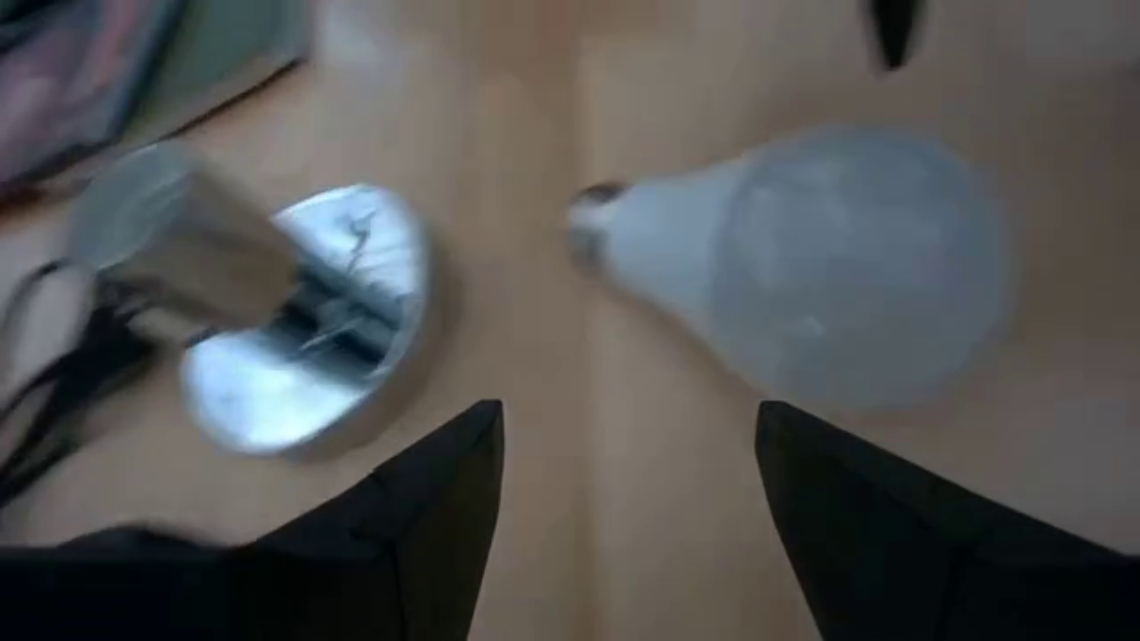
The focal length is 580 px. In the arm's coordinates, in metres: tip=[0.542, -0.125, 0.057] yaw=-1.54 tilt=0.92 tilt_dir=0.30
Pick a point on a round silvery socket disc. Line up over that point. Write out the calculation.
Round silvery socket disc: pixel (314, 321)
Going straight down, the gripper lands at: (683, 492)
Offset right in the picture ≈ -0.104 m
Offset up in the picture ≈ 0.053 m
Picture right, in the arm's axes = (cos(yaw), sin(yaw)) = (cos(-1.54), sin(-1.54)) = (0.031, -1.000)
Picture up, in the arm's axes = (-sin(yaw), cos(yaw)) = (1.000, 0.031)
Move = offset right × picture right + offset up × picture up = -0.104 × (0.031, -1.000) + 0.053 × (1.000, 0.031) = (0.050, 0.106) m
Target = tip + move = (0.542, -0.125) + (0.050, 0.106) = (0.592, -0.019) m
Length of the move = √(0.050² + 0.106²) = 0.117 m
Lined up before the move (within 0.02 m)? 0.117 ≥ 0.02, so no
